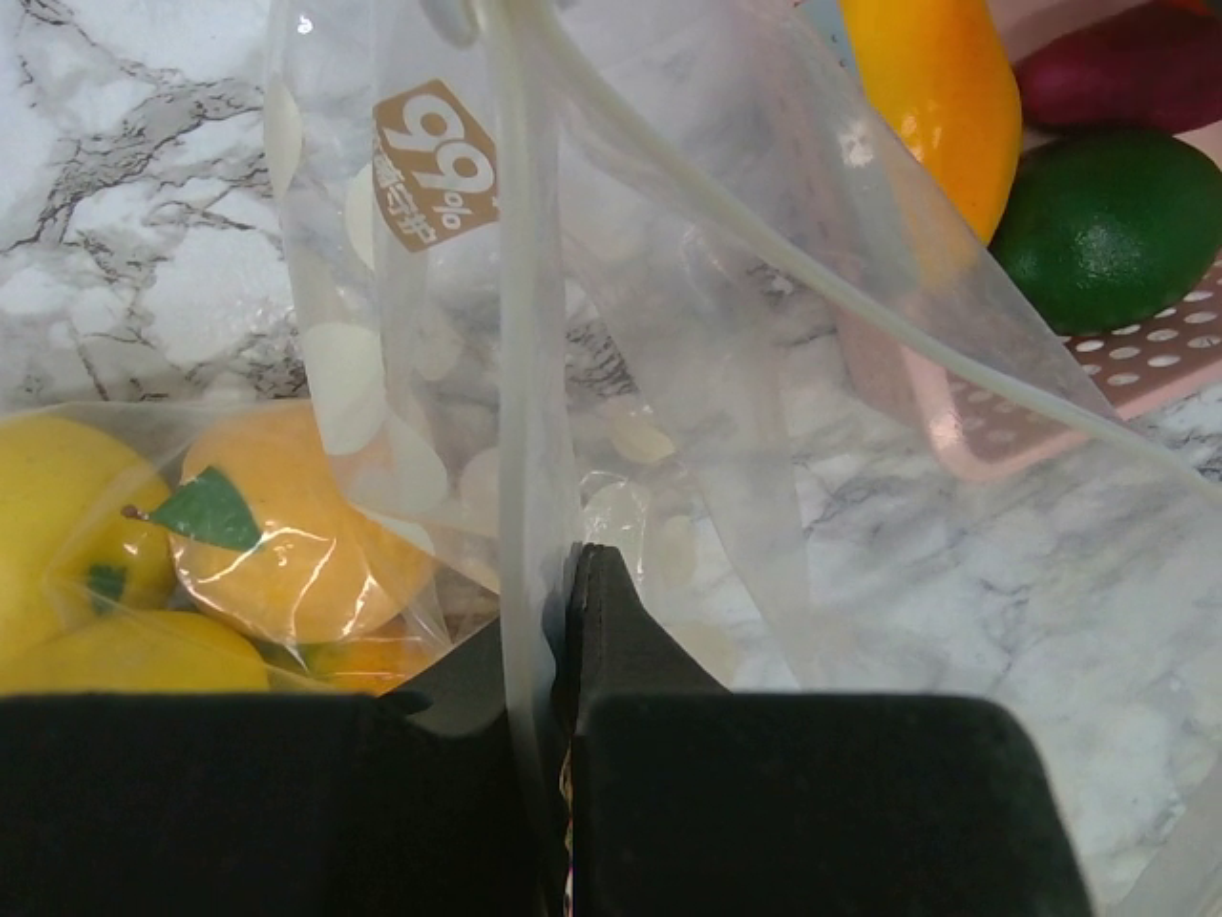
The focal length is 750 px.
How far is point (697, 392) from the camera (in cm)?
29.3
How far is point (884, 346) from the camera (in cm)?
25.8
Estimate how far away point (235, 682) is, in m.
0.198
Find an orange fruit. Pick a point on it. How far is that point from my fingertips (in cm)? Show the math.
Where the fingertips would meet: at (581, 561), depth ≈ 14.9 cm
Orange fruit: at (319, 574), depth ≈ 20.5 cm
Ahead = object depth - fingertip depth = 20.5 - 14.9 = 5.6 cm
Right of the fingertips ≈ -7.5 cm
Down from the fingertips ≈ 1.0 cm
Total distance = √(ahead² + right² + down²) = √(5.6² + (-7.5)² + 1.0²) = 9.4 cm
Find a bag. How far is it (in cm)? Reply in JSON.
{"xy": [600, 237], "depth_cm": 27.3}
